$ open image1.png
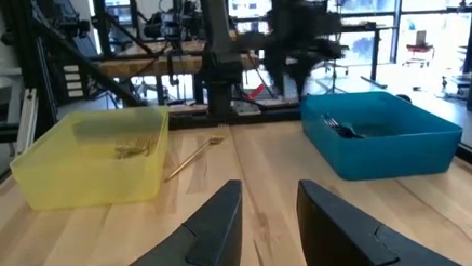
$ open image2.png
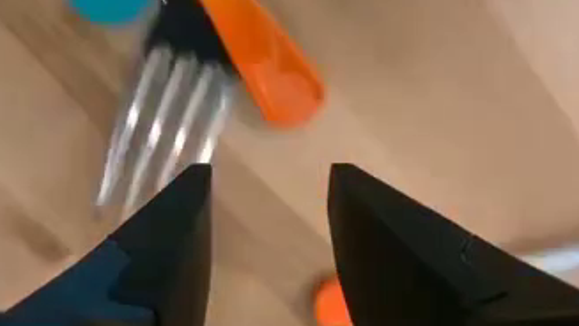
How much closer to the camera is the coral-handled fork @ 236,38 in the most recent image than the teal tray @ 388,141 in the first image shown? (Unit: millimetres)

337 millimetres

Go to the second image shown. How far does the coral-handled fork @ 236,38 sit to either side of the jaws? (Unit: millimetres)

Left: 10 millimetres

